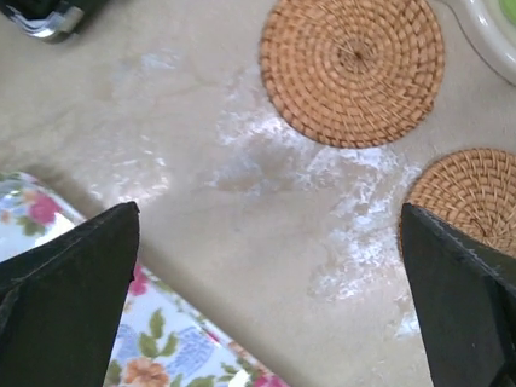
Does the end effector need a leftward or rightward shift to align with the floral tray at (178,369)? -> Left.
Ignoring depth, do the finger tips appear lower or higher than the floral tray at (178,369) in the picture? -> Higher.
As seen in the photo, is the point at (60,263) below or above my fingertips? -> Below.
